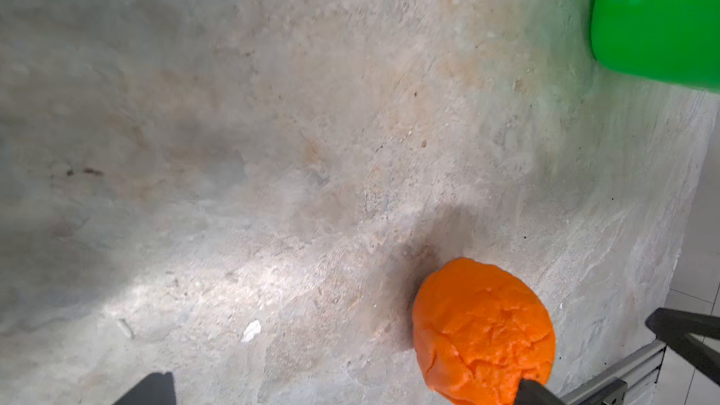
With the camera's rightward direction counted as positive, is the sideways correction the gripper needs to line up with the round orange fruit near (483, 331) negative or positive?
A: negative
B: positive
B
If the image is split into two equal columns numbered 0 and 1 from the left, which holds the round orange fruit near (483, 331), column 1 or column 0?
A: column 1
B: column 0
A
